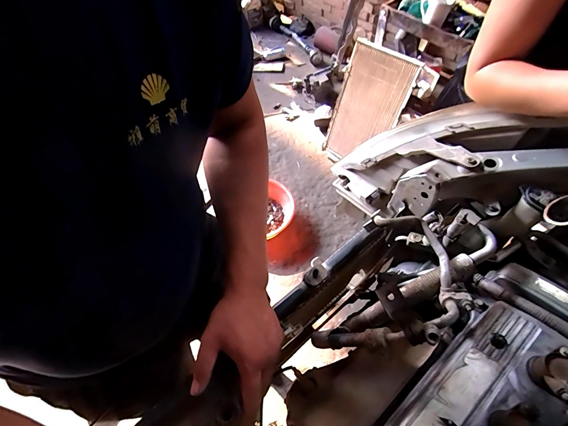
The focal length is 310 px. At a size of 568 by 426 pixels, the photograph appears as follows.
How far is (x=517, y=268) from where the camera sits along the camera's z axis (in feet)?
1.513

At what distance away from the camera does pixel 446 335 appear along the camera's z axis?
502 millimetres

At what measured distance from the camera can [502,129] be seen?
1.753ft

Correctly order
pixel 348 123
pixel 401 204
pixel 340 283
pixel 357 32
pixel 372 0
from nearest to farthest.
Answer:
pixel 401 204 < pixel 340 283 < pixel 348 123 < pixel 372 0 < pixel 357 32

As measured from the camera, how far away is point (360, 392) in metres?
0.502

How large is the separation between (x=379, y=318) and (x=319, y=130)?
5.395ft

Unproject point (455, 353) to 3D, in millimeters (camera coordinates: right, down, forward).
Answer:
(232, 191, 424)

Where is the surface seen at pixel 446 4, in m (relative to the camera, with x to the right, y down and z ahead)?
(0.605, -0.776, 1.163)

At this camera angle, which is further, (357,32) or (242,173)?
(357,32)

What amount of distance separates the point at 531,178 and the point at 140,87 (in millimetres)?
559

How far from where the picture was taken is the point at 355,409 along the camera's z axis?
0.486 metres

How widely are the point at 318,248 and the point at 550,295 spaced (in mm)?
1142

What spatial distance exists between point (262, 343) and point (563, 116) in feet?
1.733

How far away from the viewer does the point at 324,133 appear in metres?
1.929

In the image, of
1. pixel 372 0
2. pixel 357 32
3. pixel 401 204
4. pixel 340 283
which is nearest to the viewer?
pixel 401 204

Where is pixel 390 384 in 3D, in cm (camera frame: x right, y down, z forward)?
(16.7, 26.8, 48.9)

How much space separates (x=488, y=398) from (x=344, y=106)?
1483mm

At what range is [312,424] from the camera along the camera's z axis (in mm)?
496

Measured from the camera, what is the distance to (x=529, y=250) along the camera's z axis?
0.553 metres

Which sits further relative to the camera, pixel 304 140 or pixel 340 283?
pixel 304 140

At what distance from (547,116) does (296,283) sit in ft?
3.754

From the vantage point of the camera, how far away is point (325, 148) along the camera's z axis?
74.02 inches

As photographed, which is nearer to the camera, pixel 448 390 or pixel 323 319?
pixel 448 390
